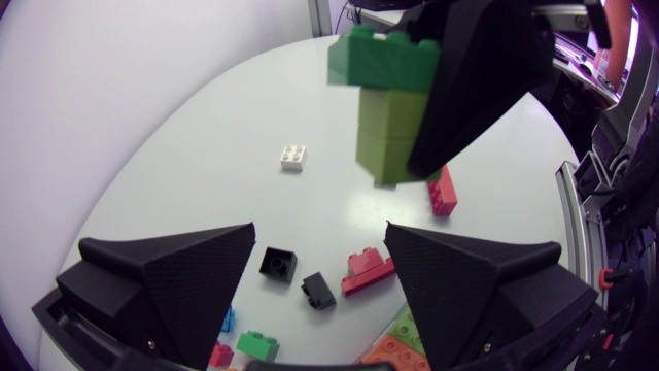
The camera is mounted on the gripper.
From the viewpoint of this photo, pixel x=422, y=164 is 8.5 centimeters away.
Pixel x=453, y=138 and pixel x=422, y=164 are 1.7 centimeters apart.
In the real scene, pixel x=465, y=187 and pixel x=220, y=47 are separated by 74.4 centimeters, point to point.
Seen from the camera, of pixel x=403, y=234 and pixel x=440, y=279 the further one is pixel x=403, y=234.
The depth of pixel x=172, y=245 is 5.8 centimeters.
Along the camera's viewing axis, pixel x=465, y=187 is 27.9 centimeters out.
In this image, the depth of pixel x=453, y=138 is roughly 8.3 centimeters.
From where the picture was taken, pixel x=220, y=47 is about 62.8 centimeters away.
